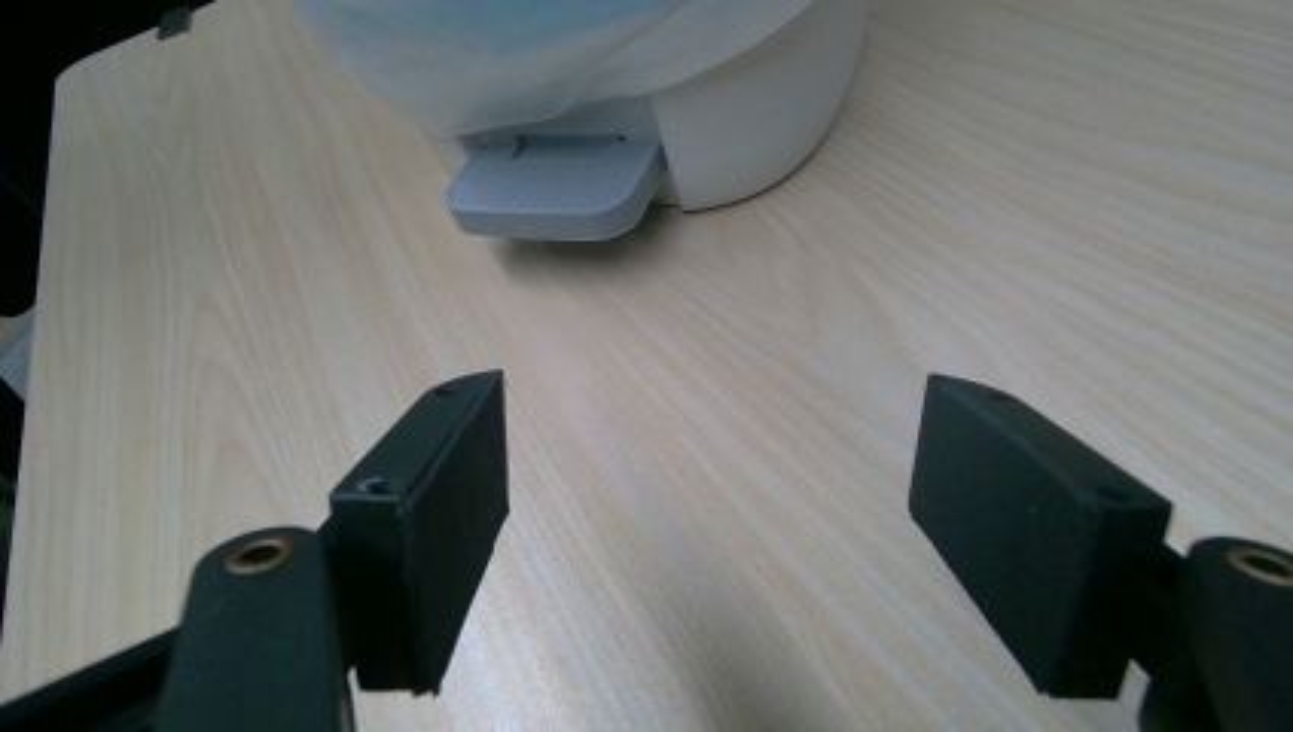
Prompt: Please estimate the real-world length of the grey foot pedal, taking its longest visible dimension. [centimeters]
Response: 6.7 cm

Prompt: Give the depth of the grey foot pedal relative to the camera. [centimeters]
Response: 20.2 cm

